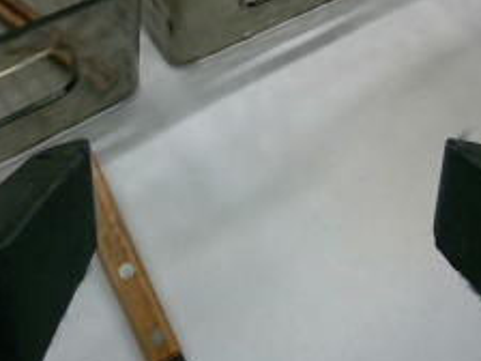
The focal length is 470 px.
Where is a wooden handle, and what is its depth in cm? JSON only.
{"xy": [132, 291], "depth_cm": 18.0}
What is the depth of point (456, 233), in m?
0.092
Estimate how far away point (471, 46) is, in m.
0.292
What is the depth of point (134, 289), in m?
0.180
